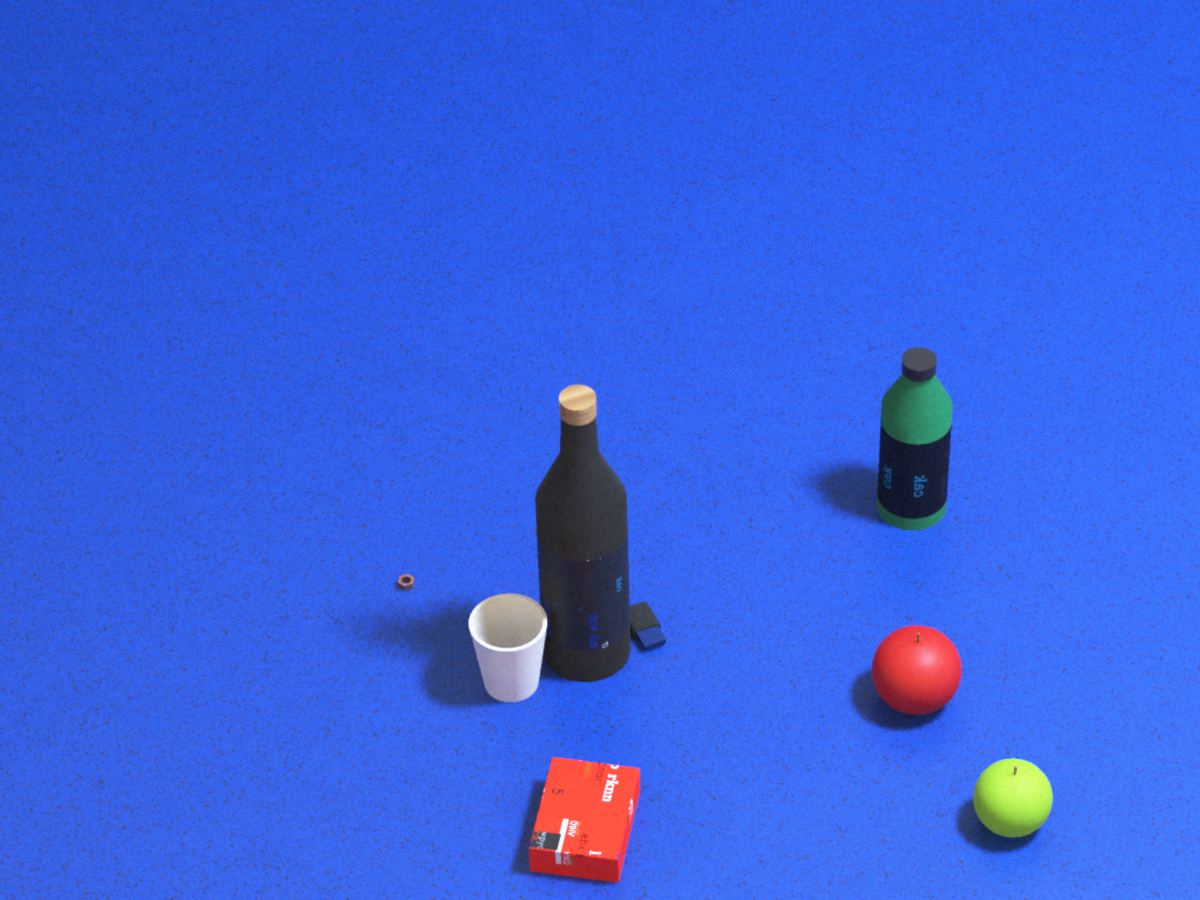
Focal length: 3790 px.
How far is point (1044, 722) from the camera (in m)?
3.190
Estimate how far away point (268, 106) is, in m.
3.787
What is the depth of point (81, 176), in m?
3.717
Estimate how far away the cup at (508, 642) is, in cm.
322.3
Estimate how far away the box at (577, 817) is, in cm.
314.5
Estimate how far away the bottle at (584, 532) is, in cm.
311.6
